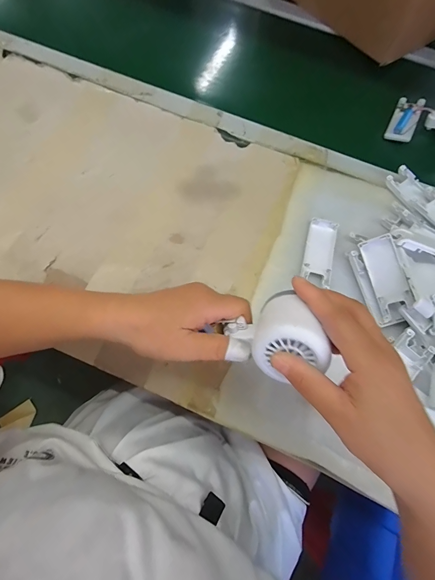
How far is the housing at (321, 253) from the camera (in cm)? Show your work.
Endpoints: (324, 219), (313, 284)
Physical size ≈ 9.1 cm
Size in pixels = √((324 - 313)² + (284 - 219)²) = 66 px
Focal length ≈ 300 px
Distance = focal length × physical size / size in pixels = 300 × 9.1 / 66 = 41.4 cm
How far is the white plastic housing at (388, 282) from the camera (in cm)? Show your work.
Endpoints: (362, 242), (389, 321)
Physical size ≈ 10.5 cm
Size in pixels = √((389 - 362)² + (321 - 242)²) = 83 px
Distance = focal length × physical size / size in pixels = 300 × 10.5 / 83 = 38.0 cm
